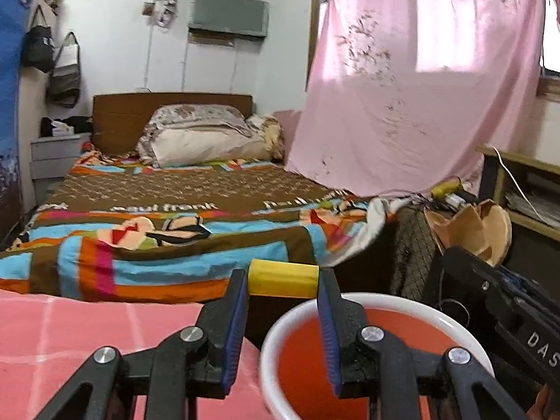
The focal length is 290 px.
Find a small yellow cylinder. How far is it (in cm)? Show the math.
Pixel: (284, 277)
Opposite edges: (281, 297), (284, 262)
Size in pixels = sqrt((284 - 281)**2 + (297 - 262)**2) = 35 px
Physical size ~ 1.4 cm
Depth = focal length * physical size / size in pixels = 290 * 1.4 / 35 = 11.6 cm
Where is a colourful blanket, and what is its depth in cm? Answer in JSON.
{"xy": [171, 232], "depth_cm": 70.6}
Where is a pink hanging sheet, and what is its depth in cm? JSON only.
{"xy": [417, 95], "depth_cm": 108.4}
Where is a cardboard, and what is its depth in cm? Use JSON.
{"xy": [480, 230], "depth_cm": 14.7}
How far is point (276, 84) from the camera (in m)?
2.235
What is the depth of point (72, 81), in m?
1.753
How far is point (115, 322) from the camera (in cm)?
25.6
